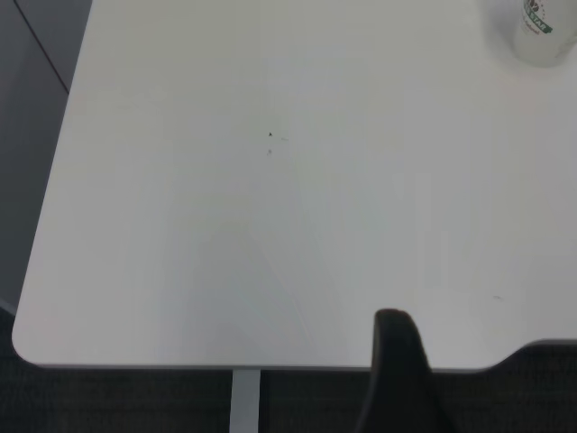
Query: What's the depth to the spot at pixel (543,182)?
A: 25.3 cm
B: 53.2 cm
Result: B
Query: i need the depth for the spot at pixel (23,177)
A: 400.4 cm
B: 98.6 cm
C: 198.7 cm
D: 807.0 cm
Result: B
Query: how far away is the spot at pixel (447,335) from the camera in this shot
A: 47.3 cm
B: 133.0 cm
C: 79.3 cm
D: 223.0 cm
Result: A
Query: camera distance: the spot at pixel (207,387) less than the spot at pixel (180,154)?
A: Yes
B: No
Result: B
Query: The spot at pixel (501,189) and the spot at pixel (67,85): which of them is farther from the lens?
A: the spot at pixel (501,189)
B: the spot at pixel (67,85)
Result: B
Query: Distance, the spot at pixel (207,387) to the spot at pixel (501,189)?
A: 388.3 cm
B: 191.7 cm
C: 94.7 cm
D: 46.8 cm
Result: C
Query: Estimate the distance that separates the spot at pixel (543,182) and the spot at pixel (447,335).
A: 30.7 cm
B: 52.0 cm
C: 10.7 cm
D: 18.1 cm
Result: D
